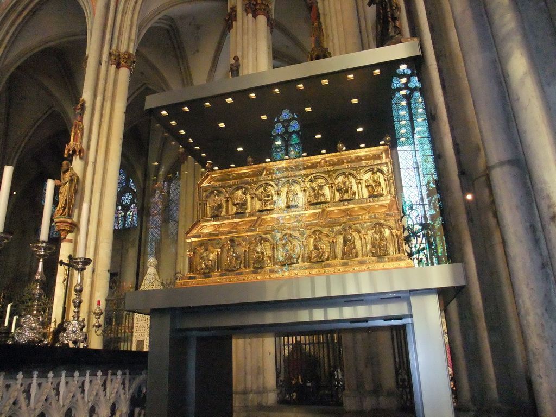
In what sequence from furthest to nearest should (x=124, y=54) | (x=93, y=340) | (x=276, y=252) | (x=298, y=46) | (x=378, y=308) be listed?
(x=298, y=46)
(x=124, y=54)
(x=93, y=340)
(x=276, y=252)
(x=378, y=308)

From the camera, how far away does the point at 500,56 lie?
8.17ft

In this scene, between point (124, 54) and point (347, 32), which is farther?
point (124, 54)

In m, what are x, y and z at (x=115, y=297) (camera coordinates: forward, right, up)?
(11.34, -4.32, -2.38)

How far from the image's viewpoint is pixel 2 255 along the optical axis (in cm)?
2072

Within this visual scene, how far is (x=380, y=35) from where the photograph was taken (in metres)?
4.25

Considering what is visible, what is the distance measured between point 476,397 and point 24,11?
15.0 metres

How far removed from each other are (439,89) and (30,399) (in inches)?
136

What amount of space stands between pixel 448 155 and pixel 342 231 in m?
1.01

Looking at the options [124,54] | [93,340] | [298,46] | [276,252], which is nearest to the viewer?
[276,252]

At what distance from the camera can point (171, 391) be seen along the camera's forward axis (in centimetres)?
258

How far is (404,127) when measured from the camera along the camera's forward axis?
319 cm

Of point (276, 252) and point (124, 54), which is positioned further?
point (124, 54)

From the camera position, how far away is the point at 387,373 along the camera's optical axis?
5988 mm

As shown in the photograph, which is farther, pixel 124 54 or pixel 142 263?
pixel 124 54

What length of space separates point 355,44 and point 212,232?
5.96m

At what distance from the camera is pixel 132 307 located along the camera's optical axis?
269cm

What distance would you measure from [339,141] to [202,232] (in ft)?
4.22

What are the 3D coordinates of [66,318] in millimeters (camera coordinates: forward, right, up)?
(7930, -3946, -2062)

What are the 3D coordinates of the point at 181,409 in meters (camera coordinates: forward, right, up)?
(2.67, -0.61, -1.27)

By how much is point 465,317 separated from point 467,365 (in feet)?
1.21

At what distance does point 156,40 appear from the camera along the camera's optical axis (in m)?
15.1

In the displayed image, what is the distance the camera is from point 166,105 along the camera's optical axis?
11.2 feet
